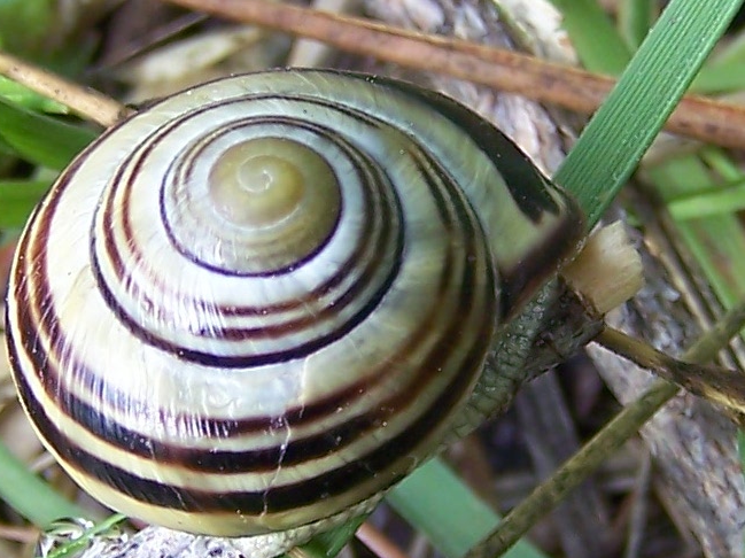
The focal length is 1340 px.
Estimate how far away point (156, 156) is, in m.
0.048
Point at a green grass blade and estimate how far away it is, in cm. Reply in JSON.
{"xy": [13, 123], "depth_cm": 6.1}
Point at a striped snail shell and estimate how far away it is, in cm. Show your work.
Location: (273, 295)
Edges: (30, 410), (535, 171)
Apparent size = √((535 - 30)² + (410 - 171)²) = 559 px
Real size ≈ 2.0 cm
Depth = focal length × real size / apparent size = 1340 × 2.0 / 559 = 4.8 cm
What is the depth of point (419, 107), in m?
0.052
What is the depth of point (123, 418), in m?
0.047
